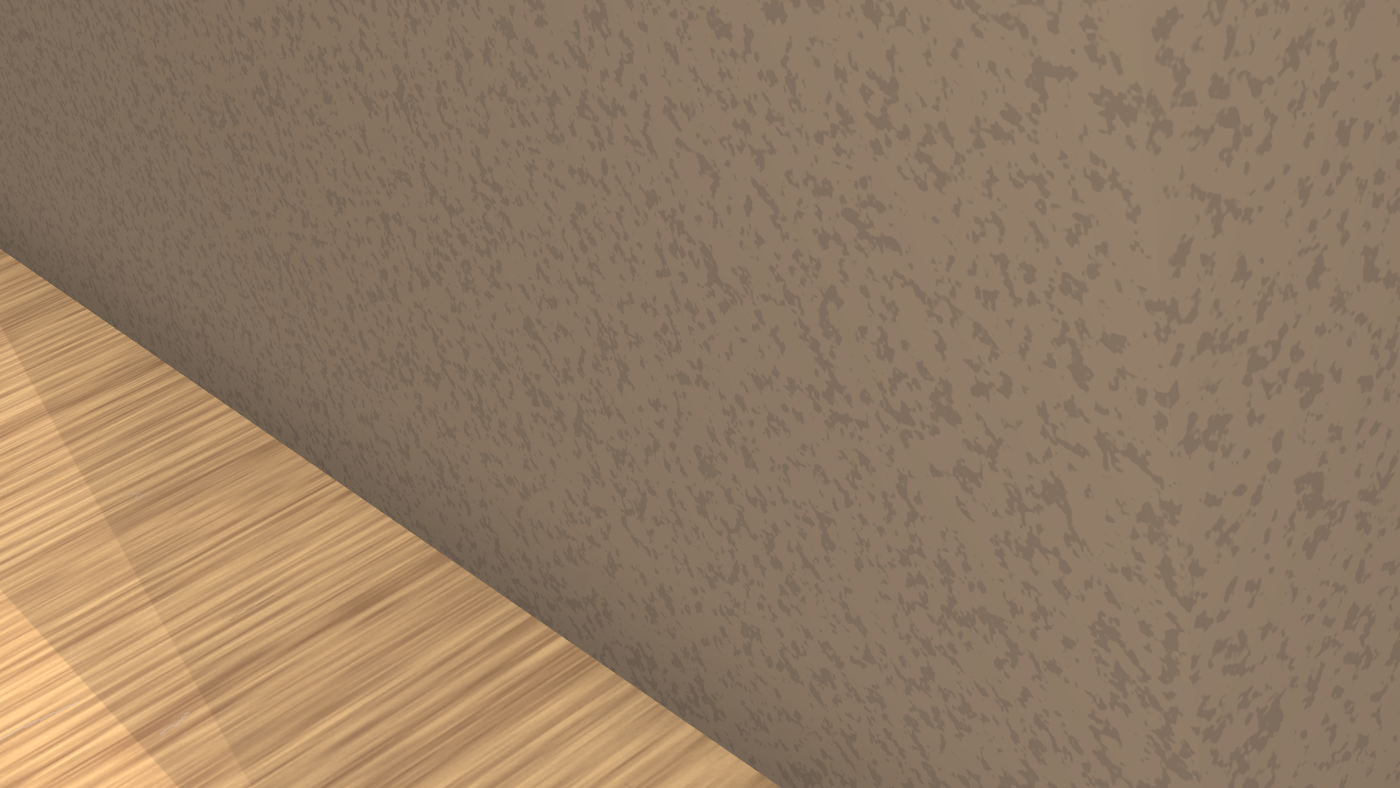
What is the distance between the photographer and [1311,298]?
0.740ft

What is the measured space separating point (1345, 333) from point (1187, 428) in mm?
28

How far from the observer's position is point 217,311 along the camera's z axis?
49.0 centimetres

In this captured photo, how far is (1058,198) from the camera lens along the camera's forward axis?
0.216m

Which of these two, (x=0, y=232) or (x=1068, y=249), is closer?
(x=1068, y=249)

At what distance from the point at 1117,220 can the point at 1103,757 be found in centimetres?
8.0

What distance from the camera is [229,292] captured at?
47.5 cm

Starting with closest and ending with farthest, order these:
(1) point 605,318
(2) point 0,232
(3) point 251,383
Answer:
(1) point 605,318
(3) point 251,383
(2) point 0,232

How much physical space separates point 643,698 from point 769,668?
55 mm

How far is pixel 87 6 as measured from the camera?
47.3cm

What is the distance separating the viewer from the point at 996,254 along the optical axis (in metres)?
0.229

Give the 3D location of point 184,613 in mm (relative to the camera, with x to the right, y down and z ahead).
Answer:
(-113, 48, 430)

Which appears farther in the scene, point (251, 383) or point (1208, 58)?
point (251, 383)

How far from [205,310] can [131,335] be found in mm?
81

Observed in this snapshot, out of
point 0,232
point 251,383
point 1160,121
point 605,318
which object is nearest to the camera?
point 1160,121

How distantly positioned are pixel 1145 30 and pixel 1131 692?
3.45 inches

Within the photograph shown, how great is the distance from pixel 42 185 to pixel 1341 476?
1.453ft

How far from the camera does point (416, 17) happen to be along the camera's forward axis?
0.329 m

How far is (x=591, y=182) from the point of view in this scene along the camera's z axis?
30.3 centimetres

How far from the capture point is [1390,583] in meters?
0.253

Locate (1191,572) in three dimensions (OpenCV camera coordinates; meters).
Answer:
(0.057, 0.021, 0.226)

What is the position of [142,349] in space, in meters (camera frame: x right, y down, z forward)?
(-0.161, -0.013, 0.567)

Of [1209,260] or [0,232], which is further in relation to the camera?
[0,232]
